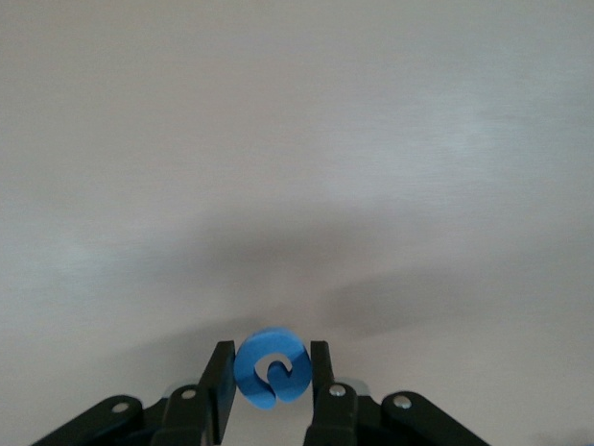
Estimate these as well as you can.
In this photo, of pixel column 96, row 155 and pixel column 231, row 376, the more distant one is pixel column 96, row 155.
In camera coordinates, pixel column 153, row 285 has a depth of 21.2 centimetres.
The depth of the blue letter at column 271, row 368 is 15.1 centimetres.
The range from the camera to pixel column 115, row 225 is 21.2 centimetres.
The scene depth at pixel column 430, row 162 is 18.9 centimetres.
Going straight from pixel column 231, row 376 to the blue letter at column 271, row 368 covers 1.6 centimetres.
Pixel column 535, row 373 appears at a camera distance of 19.1 centimetres.
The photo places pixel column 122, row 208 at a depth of 21.1 centimetres.
